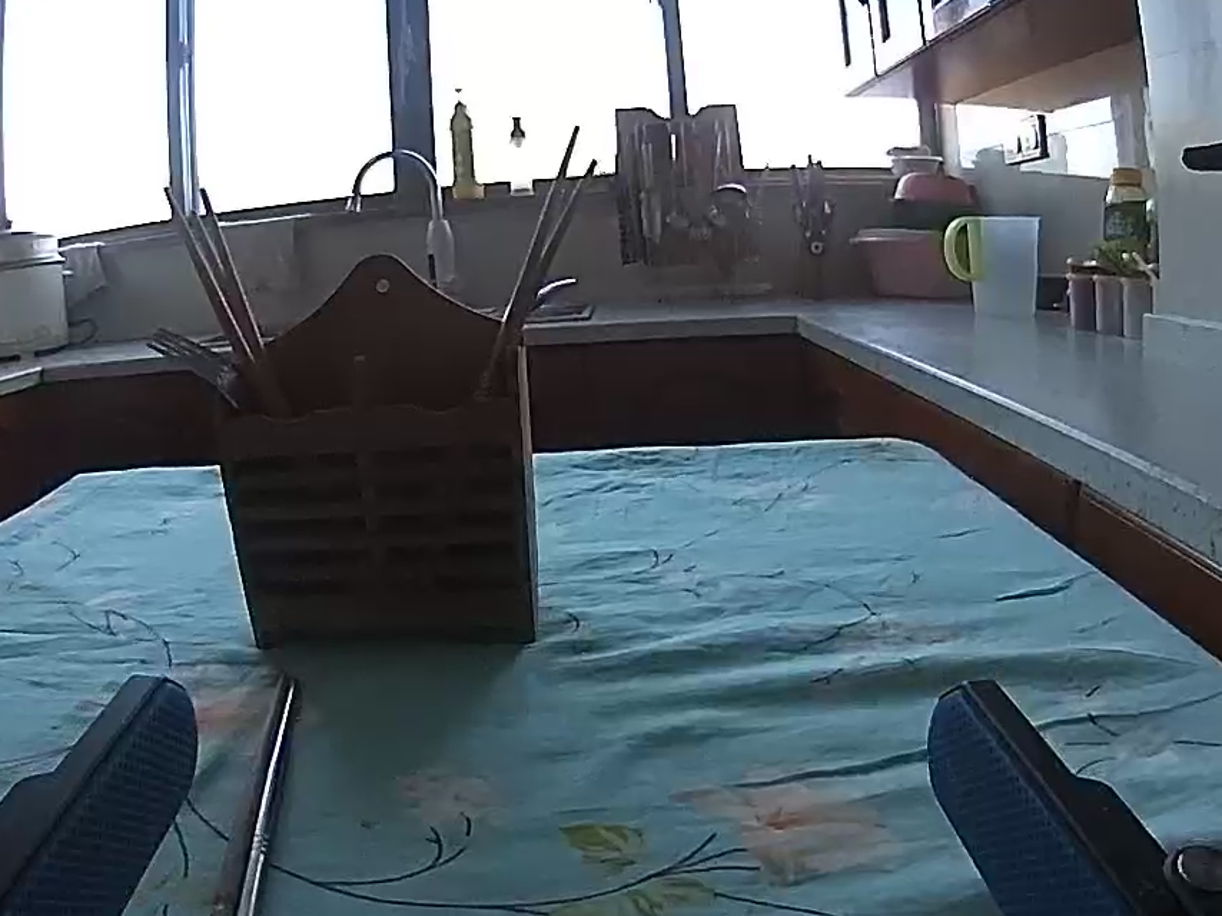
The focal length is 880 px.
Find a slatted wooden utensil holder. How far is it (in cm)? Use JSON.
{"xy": [382, 513], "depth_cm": 40.0}
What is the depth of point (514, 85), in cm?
209.0
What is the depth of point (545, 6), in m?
2.058
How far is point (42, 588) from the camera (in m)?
0.490
